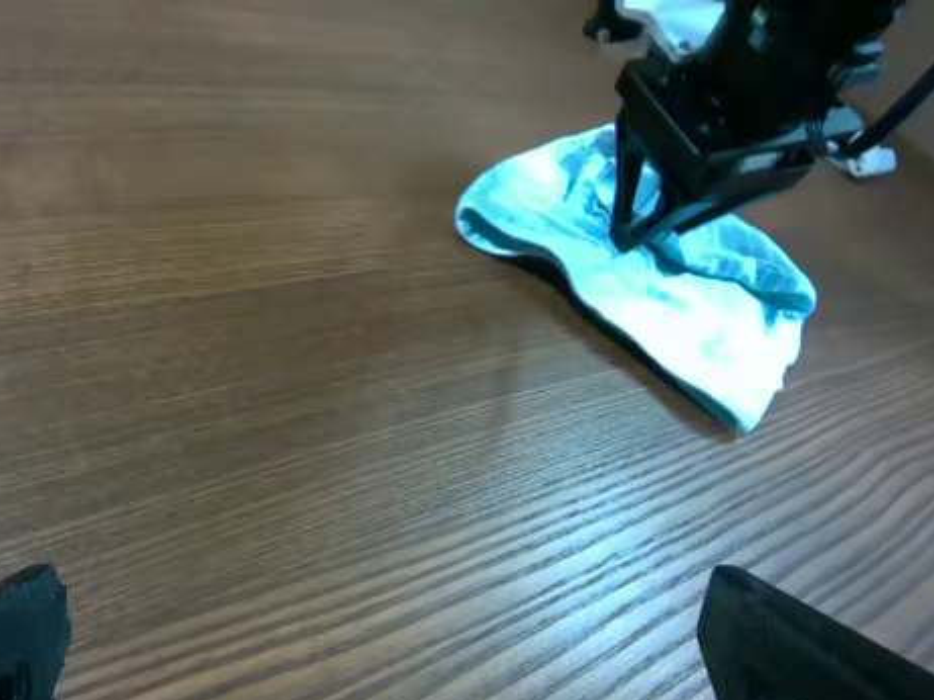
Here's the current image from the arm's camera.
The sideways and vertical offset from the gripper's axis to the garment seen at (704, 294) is 17.7 cm right and 5.3 cm down.
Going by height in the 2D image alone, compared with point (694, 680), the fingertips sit higher.
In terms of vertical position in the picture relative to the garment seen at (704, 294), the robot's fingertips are further down.
